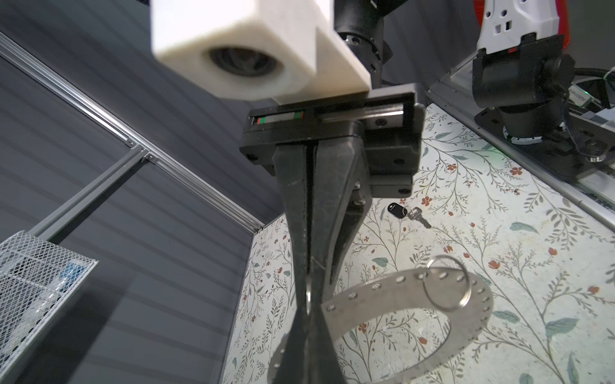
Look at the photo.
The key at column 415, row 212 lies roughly 0.370 metres from the fingertips.
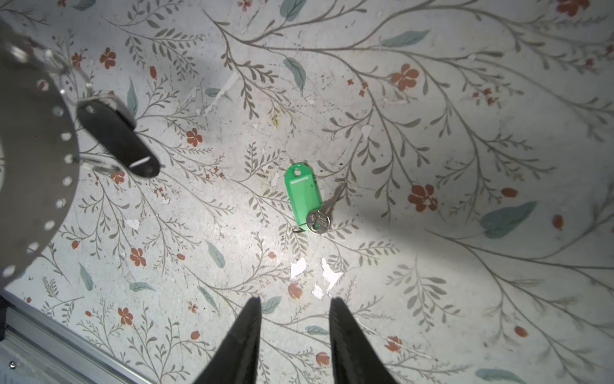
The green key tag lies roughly 0.081 metres from the fingertips.
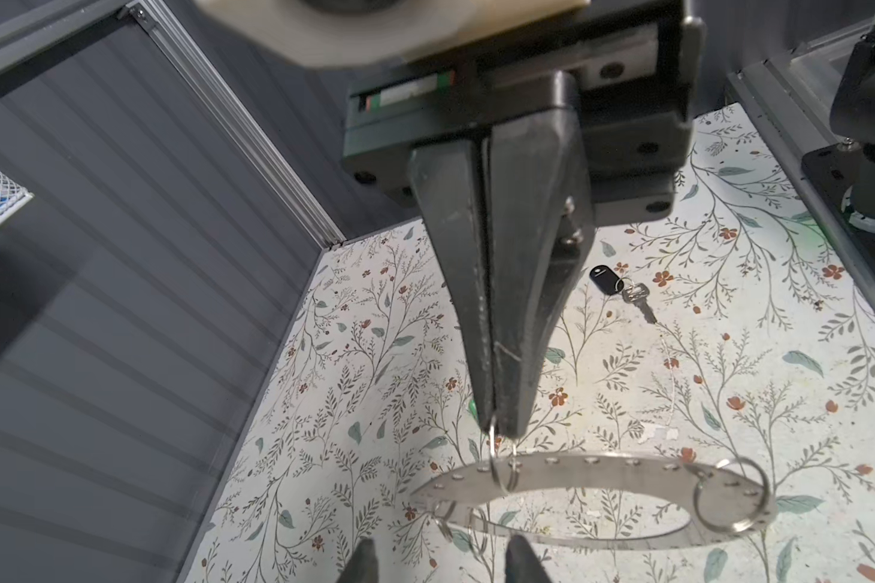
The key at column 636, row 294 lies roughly 0.401 metres from the fingertips.
